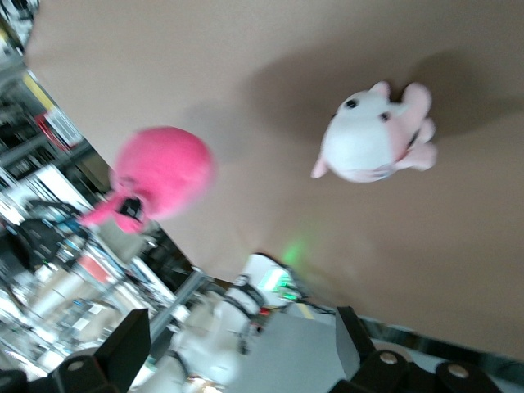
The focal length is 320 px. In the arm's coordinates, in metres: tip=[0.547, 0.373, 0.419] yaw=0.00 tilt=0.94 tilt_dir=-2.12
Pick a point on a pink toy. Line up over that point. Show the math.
Pink toy: at (377, 137)
Going straight down, the gripper lands at: (448, 33)
Offset right in the image ≈ -0.014 m
Offset up in the image ≈ -0.072 m
Image right, in the arm's axes = (cos(yaw), sin(yaw)) = (cos(0.00), sin(0.00)) = (1.000, 0.000)
Image up, in the arm's axes = (-sin(yaw), cos(yaw)) = (0.000, 1.000)
Move = offset right × image right + offset up × image up = -0.014 × (1.000, 0.000) + (-0.072) × (0.000, 1.000) = (-0.014, -0.072) m
New position = tip + move = (0.547, 0.373) + (-0.014, -0.072) = (0.533, 0.301) m
Distance to move = √((-0.014)² + (-0.072)²) = 0.073 m
Lined up already (within 0.02 m)? 0.073 ≥ 0.02, so no
